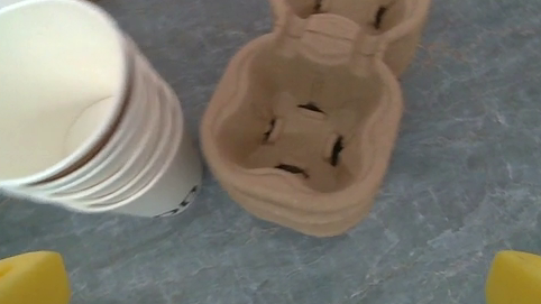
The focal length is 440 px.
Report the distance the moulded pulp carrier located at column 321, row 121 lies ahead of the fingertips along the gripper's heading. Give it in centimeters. 19.1 centimeters
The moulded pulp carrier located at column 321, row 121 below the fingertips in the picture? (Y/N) N
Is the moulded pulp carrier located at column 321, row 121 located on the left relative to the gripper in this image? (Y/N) N
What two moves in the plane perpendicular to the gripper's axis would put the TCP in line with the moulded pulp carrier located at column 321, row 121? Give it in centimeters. 3.1 centimeters to the right; 6.5 centimeters down
